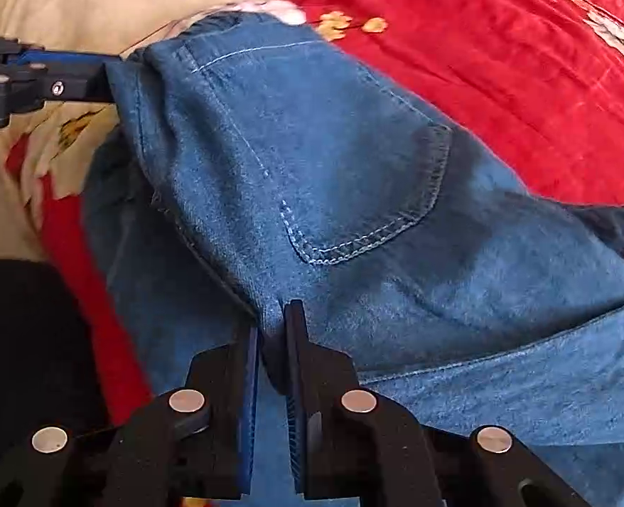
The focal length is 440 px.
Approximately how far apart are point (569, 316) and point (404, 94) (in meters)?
0.127

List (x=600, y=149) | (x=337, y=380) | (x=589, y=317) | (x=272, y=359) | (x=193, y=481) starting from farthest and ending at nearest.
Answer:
(x=600, y=149) → (x=589, y=317) → (x=272, y=359) → (x=337, y=380) → (x=193, y=481)

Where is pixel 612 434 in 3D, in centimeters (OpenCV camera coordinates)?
(11.9, 7.3, 13.2)

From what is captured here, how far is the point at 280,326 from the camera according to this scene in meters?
0.116

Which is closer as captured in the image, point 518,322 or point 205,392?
point 205,392

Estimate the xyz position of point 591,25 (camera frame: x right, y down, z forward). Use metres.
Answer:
(0.294, -0.219, 0.335)

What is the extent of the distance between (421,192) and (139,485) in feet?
0.477

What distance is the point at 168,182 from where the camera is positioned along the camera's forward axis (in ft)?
0.428

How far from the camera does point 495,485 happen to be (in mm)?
58

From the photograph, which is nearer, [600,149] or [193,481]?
[193,481]

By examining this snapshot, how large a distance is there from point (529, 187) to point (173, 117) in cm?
18.6

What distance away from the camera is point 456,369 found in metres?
0.136

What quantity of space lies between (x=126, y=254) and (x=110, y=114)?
125 mm

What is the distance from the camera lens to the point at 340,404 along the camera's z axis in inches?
3.04

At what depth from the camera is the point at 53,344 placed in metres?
0.186

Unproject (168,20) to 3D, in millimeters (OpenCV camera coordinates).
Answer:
(-128, -211, 342)

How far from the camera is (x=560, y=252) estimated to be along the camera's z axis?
14.9cm

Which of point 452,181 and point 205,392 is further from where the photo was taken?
point 452,181

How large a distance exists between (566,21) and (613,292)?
0.975 ft

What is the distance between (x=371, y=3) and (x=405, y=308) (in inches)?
11.48

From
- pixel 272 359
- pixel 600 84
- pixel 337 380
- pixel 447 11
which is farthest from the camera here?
pixel 447 11

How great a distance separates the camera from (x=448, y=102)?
0.257 metres

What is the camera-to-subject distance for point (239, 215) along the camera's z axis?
130 mm
